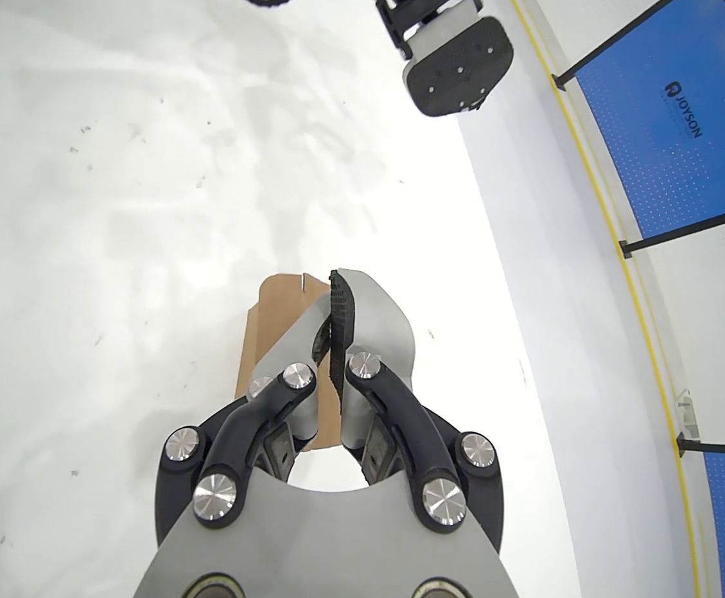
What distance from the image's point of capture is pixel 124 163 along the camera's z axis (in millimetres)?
219

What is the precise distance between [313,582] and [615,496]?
224.3 centimetres

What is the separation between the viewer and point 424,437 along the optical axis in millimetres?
70

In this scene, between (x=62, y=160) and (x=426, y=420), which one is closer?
(x=426, y=420)

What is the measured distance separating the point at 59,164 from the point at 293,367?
0.258 meters

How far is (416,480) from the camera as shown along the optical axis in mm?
62

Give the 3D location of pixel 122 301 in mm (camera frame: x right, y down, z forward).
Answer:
(-171, 3, 201)

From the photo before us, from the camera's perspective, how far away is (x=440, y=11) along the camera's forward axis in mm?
163

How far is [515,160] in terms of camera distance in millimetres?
1760

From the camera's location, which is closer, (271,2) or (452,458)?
(452,458)

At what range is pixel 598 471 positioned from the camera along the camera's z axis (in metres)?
1.549

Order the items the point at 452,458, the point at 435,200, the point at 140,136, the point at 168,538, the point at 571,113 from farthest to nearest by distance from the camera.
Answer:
the point at 571,113 → the point at 435,200 → the point at 140,136 → the point at 452,458 → the point at 168,538

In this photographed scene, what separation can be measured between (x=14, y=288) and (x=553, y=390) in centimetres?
178.7

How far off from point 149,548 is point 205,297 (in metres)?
0.167

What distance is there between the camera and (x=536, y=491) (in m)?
0.354

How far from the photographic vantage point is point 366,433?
86 millimetres

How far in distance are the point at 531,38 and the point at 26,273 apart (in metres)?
3.325

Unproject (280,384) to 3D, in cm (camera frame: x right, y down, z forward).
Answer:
(-2.4, 2.4, 8.4)

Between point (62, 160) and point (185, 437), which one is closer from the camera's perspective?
point (185, 437)

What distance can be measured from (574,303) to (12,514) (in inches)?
81.83

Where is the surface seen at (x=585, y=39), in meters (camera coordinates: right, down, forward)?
(1.638, -1.885, 2.128)

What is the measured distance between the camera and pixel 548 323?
1.575m

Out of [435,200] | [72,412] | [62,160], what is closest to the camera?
[72,412]
